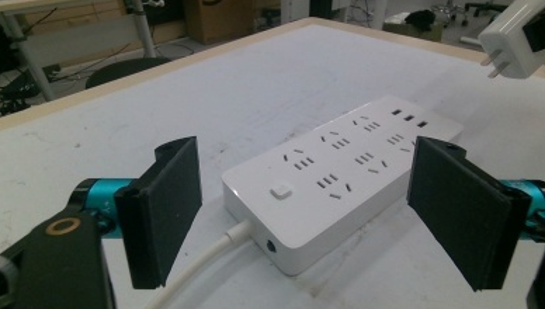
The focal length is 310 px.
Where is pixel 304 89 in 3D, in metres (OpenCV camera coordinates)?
(0.042, -0.087, 0.405)

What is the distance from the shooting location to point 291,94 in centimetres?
39.3

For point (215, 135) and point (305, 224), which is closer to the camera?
point (305, 224)

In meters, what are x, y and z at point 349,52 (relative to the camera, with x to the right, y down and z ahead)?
(0.130, -0.173, 0.514)

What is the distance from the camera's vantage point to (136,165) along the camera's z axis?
0.286 metres

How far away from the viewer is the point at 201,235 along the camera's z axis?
223mm

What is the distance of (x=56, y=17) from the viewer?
1869 millimetres

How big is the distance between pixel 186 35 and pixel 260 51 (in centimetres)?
237.8

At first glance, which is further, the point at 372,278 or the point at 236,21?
the point at 236,21

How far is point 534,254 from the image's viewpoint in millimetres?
205

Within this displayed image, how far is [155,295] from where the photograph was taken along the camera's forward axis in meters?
0.188

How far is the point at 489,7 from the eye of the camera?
2.888 metres

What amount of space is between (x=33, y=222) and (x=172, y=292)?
137mm

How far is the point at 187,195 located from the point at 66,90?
2.180 meters

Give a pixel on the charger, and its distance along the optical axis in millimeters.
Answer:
[519,31], 214 millimeters

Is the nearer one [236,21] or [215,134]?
[215,134]

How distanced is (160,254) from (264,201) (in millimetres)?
133

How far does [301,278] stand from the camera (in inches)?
7.66
